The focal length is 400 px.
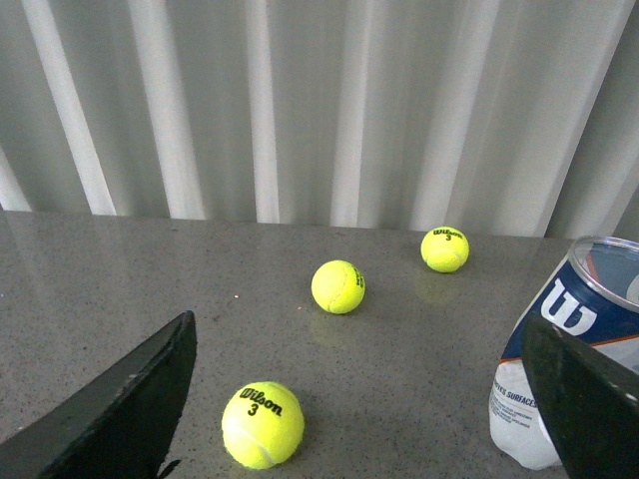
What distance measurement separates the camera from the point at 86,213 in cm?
72.7

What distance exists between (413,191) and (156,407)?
0.66m

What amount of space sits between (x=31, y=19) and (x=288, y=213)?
446 mm

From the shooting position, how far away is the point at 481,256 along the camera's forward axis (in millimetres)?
653

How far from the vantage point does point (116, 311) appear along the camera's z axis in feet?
1.60

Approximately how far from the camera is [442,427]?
38.0cm

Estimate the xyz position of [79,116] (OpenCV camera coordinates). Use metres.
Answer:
(-0.360, -0.194, 0.593)

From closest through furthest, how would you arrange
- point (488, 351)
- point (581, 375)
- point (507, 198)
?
point (581, 375)
point (488, 351)
point (507, 198)

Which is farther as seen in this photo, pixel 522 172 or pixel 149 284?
pixel 522 172

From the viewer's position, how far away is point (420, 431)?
0.38 meters

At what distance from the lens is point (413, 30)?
55.2 cm

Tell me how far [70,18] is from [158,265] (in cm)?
35.3

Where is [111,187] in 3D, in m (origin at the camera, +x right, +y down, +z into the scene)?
(-0.351, -0.098, 0.669)

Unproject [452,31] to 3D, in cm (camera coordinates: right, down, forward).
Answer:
(18.6, -29.8, 55.1)

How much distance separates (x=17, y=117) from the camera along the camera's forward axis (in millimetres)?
630

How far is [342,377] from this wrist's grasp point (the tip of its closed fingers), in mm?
344

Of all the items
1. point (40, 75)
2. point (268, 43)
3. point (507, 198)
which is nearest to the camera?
point (268, 43)

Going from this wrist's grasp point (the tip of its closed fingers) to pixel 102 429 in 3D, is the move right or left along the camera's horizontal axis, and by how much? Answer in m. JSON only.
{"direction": "left", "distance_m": 0.043}

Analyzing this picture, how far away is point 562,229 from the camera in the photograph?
718 mm

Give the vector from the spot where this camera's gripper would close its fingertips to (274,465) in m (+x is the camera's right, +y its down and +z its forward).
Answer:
(-0.047, 0.166, 0.235)

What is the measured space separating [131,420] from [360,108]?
0.58 metres

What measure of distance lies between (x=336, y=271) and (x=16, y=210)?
0.60 m

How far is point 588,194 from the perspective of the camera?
67.3cm

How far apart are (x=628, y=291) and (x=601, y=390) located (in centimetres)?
25.1

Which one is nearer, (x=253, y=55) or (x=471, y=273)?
(x=253, y=55)

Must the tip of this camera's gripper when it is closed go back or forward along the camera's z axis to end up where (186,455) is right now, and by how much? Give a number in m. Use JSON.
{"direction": "forward", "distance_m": 0.240}

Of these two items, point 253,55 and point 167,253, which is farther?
point 167,253
